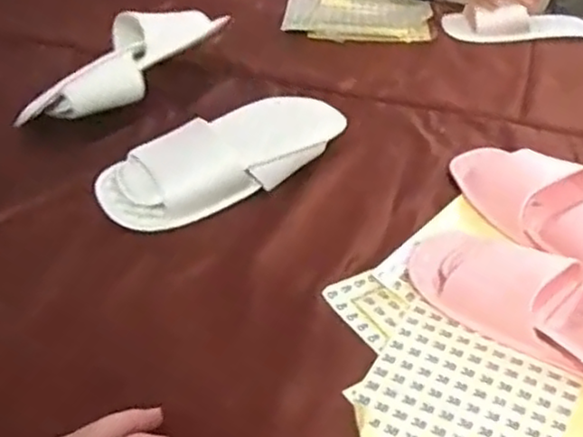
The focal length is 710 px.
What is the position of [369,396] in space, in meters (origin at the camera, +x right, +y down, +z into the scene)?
(0.055, 0.124, 0.484)

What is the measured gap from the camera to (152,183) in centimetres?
64.4

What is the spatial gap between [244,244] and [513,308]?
24.4 cm

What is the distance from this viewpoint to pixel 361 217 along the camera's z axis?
0.661 m

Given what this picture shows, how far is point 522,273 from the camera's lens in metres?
0.545

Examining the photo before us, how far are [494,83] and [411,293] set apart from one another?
0.497 metres

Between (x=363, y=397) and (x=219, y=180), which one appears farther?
(x=219, y=180)

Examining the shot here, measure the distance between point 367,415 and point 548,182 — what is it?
30.3 cm

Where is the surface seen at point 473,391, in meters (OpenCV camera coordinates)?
(0.128, 0.122, 0.483)

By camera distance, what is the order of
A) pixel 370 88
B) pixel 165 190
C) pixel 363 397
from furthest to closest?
pixel 370 88 → pixel 165 190 → pixel 363 397

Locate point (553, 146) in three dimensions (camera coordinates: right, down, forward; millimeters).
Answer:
(288, -78, 753)

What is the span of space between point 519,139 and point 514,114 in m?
0.071

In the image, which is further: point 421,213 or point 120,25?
point 120,25

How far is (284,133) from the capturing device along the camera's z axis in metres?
0.671

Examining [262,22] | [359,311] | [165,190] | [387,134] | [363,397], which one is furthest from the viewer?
[262,22]

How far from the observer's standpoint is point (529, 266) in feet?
1.797

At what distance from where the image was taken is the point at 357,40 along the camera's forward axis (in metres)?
1.005

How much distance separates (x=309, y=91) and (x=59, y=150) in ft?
0.966

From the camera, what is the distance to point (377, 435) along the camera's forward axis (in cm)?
45.6

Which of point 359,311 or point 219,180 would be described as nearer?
point 359,311

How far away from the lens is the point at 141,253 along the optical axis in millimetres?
643

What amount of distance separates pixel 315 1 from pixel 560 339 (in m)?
0.763

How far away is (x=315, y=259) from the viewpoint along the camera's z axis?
1.997 feet
